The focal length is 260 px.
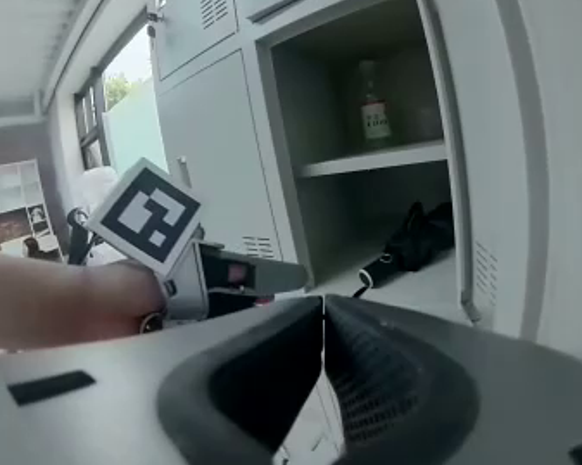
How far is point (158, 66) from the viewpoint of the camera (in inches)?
18.68

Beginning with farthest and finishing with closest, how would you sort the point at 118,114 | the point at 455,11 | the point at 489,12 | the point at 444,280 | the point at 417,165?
the point at 118,114
the point at 417,165
the point at 444,280
the point at 455,11
the point at 489,12

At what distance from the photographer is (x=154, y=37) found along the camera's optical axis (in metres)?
0.424

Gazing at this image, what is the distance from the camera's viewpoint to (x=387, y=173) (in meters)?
0.664

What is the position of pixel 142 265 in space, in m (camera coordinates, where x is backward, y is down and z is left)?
(-0.180, 0.026, 0.105)

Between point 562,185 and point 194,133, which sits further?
point 194,133

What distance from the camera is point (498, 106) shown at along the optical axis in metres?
0.128

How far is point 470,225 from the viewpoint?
0.263m

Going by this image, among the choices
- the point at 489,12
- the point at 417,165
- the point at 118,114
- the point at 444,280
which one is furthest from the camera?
the point at 118,114

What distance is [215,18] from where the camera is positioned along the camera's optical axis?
13.68 inches

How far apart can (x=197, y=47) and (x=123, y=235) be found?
40.9cm

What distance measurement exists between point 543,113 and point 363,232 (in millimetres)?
549

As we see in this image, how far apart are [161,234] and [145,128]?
2.193m

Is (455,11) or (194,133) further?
(194,133)

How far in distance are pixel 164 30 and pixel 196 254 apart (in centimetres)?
53.6

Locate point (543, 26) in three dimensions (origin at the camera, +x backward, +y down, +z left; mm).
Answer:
(-72, -102, -135)

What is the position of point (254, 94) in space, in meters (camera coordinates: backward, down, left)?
(-0.359, -0.207, 0.060)

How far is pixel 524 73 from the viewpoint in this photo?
0.318 ft

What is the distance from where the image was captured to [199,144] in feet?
1.538

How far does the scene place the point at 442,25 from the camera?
0.614ft

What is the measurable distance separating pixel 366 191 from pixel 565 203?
2.060 ft

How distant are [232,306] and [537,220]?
0.237 meters

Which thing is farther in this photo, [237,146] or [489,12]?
[237,146]
